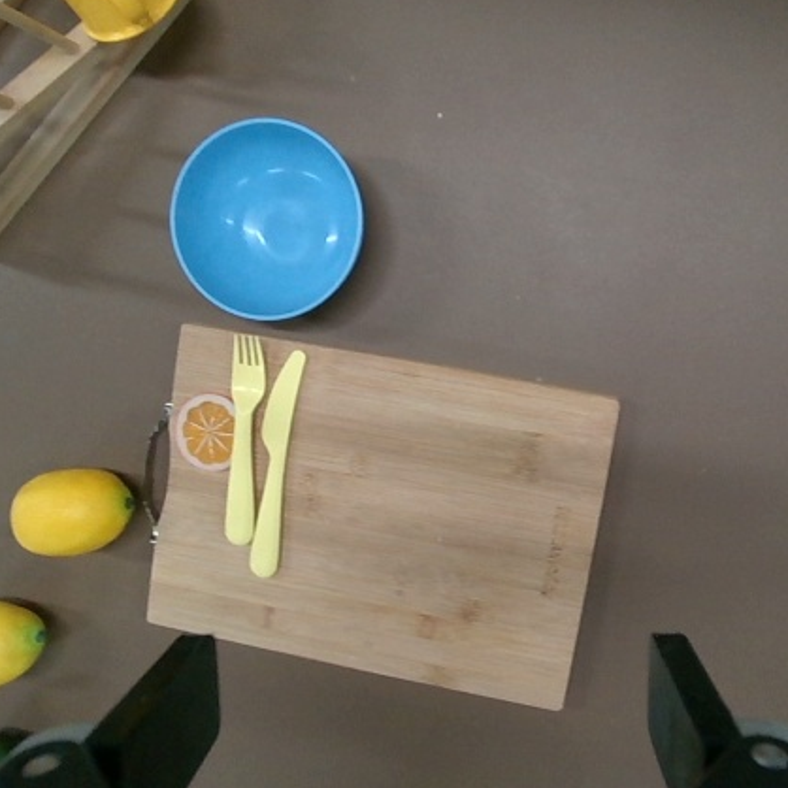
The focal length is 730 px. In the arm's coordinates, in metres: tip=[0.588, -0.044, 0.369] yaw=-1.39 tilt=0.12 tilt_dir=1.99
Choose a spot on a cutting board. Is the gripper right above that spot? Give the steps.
Cutting board: at (447, 487)
Going straight down, the gripper lands at: (526, 401)
Offset right in the picture ≈ -0.058 m
Offset up in the picture ≈ -0.064 m
Picture right, in the arm's axes = (cos(yaw), sin(yaw)) = (cos(-1.39), sin(-1.39)) = (0.180, -0.984)
Picture up, in the arm's axes = (-sin(yaw), cos(yaw)) = (0.984, 0.180)
Move = offset right * picture right + offset up * picture up = -0.058 * (0.180, -0.984) + (-0.064) * (0.984, 0.180) = (-0.073, 0.046) m
New position = tip + move = (0.588, -0.044) + (-0.073, 0.046) = (0.515, 0.002) m
Distance to move = sqrt((-0.073)^2 + 0.046^2) = 0.086 m
Lined up (within 0.02 m)? 0.086 >= 0.02, so no
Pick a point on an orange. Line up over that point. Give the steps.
Orange: at (204, 423)
Going straight down, the gripper lands at: (526, 401)
Offset right in the picture ≈ -0.243 m
Offset up in the picture ≈ -0.016 m
Picture right, in the arm's axes = (cos(yaw), sin(yaw)) = (cos(-1.39), sin(-1.39)) = (0.180, -0.984)
Picture up, in the arm's axes = (-sin(yaw), cos(yaw)) = (0.984, 0.180)
Move = offset right * picture right + offset up * picture up = -0.243 * (0.180, -0.984) + (-0.016) * (0.984, 0.180) = (-0.059, 0.236) m
New position = tip + move = (0.588, -0.044) + (-0.059, 0.236) = (0.529, 0.192) m
Distance to move = sqrt((-0.059)^2 + 0.236^2) = 0.243 m
Already lined up (within 0.02 m)? 0.243 >= 0.02, so no
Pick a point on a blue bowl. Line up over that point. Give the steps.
Blue bowl: at (268, 204)
Going straight down, the gripper lands at: (526, 401)
Offset right in the picture ≈ -0.187 m
Offset up in the picture ≈ 0.145 m
Picture right, in the arm's axes = (cos(yaw), sin(yaw)) = (cos(-1.39), sin(-1.39)) = (0.180, -0.984)
Picture up, in the arm's axes = (-sin(yaw), cos(yaw)) = (0.984, 0.180)
Move = offset right * picture right + offset up * picture up = -0.187 * (0.180, -0.984) + 0.145 * (0.984, 0.180) = (0.109, 0.210) m
New position = tip + move = (0.588, -0.044) + (0.109, 0.210) = (0.697, 0.166) m
Distance to move = sqrt(0.109^2 + 0.210^2) = 0.237 m
Already lined up (within 0.02 m)? 0.237 >= 0.02, so no
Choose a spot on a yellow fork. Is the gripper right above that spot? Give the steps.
Yellow fork: at (246, 347)
Going straight down, the gripper lands at: (526, 401)
Offset right in the picture ≈ -0.207 m
Offset up in the picture ≈ 0.041 m
Picture right, in the arm's axes = (cos(yaw), sin(yaw)) = (cos(-1.39), sin(-1.39)) = (0.180, -0.984)
Picture up, in the arm's axes = (-sin(yaw), cos(yaw)) = (0.984, 0.180)
Move = offset right * picture right + offset up * picture up = -0.207 * (0.180, -0.984) + 0.041 * (0.984, 0.180) = (0.003, 0.211) m
New position = tip + move = (0.588, -0.044) + (0.003, 0.211) = (0.591, 0.167) m
Distance to move = sqrt(0.003^2 + 0.211^2) = 0.211 m
Lined up (within 0.02 m)? 0.211 >= 0.02, so no
